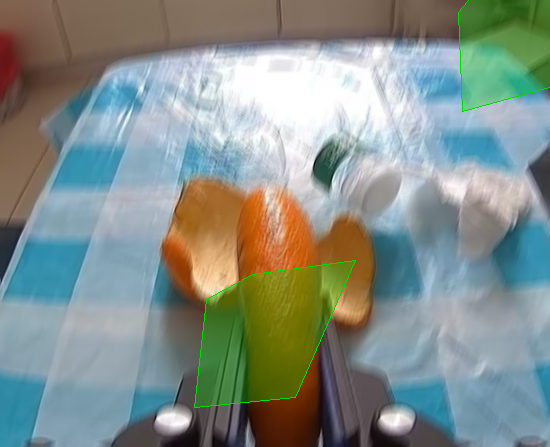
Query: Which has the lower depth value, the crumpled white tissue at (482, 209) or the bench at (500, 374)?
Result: The bench.
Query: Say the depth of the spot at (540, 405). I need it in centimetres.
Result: 19.9 cm.
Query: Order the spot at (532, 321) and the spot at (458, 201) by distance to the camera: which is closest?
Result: The spot at (532, 321).
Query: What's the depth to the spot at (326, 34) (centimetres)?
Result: 137.5 cm.
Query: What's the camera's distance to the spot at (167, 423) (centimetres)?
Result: 7.8 cm.
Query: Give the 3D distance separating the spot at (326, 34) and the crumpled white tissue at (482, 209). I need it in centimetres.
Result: 126.8 cm.
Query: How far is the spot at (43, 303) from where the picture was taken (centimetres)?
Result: 26.9 cm.
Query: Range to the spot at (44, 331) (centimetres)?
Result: 25.3 cm.
